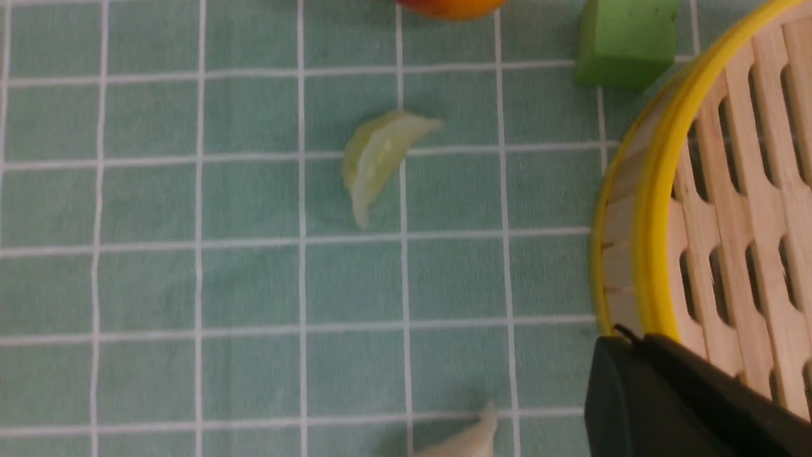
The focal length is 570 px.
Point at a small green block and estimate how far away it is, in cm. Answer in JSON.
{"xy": [624, 37], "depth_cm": 24.4}
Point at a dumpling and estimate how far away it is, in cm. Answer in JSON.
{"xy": [380, 158], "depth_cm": 26.9}
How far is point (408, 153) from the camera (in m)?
0.272
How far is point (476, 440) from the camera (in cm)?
25.3
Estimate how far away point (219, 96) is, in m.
0.275
